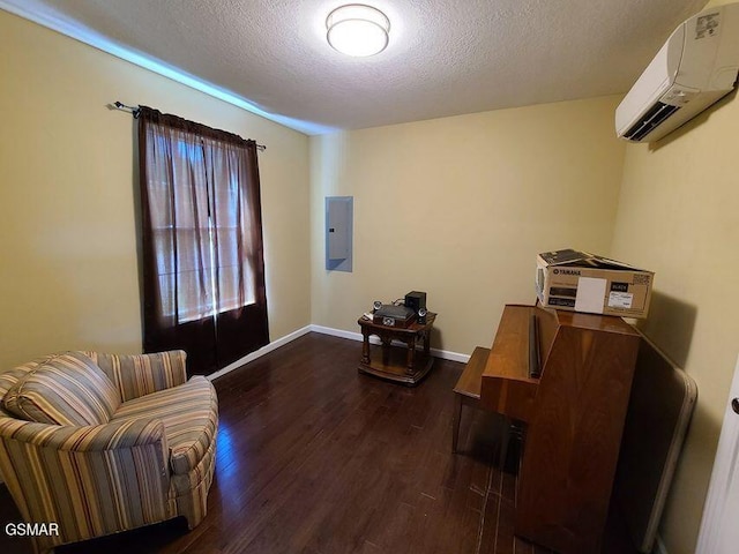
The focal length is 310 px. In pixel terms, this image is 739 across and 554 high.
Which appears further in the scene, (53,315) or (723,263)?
(53,315)

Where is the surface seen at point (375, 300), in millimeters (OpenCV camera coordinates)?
(76, 283, 3670)

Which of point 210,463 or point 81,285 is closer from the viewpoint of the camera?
point 210,463

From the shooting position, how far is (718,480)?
1.04 m

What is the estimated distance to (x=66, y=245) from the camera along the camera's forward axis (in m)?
1.87

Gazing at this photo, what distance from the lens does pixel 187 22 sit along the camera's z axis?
1.64 m

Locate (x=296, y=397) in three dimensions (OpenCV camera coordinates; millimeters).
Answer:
(-624, 1026, 2611)

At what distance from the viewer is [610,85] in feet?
7.54

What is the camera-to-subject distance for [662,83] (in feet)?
4.33

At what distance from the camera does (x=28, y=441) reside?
119 cm

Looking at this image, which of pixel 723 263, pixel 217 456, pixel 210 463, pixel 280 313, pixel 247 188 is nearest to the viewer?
pixel 723 263

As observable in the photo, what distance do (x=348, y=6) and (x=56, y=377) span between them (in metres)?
2.24

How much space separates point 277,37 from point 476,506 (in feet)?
9.18

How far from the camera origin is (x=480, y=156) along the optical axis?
9.66ft

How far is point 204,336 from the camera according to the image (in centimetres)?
269

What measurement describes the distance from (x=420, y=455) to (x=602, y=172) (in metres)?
2.64

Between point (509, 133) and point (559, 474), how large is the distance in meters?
2.67

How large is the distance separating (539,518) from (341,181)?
338cm

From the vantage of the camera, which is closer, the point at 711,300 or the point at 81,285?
the point at 711,300

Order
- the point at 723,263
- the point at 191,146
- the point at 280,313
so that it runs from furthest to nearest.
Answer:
the point at 280,313
the point at 191,146
the point at 723,263

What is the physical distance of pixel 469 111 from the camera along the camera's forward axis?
2.88 m

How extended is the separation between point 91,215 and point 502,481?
3016 mm

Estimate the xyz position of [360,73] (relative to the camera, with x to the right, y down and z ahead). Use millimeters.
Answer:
(-60, -1424, 2145)
